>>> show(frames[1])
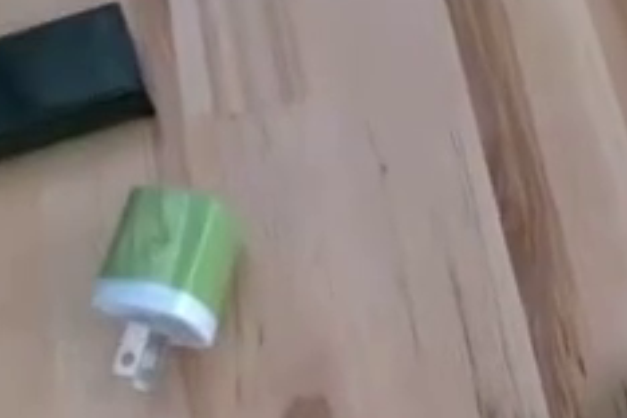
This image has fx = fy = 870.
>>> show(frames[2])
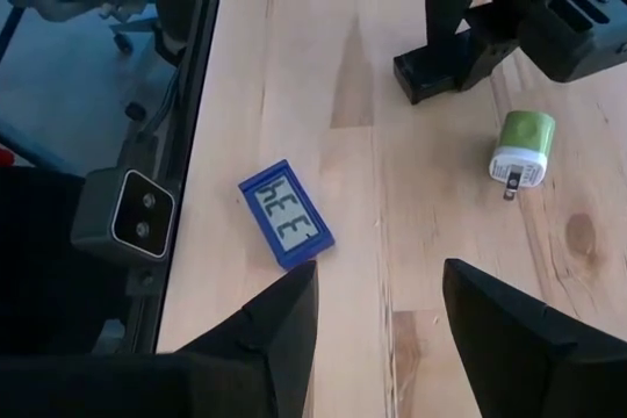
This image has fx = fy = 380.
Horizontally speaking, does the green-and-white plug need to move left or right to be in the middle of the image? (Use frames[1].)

right

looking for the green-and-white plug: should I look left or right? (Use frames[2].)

right

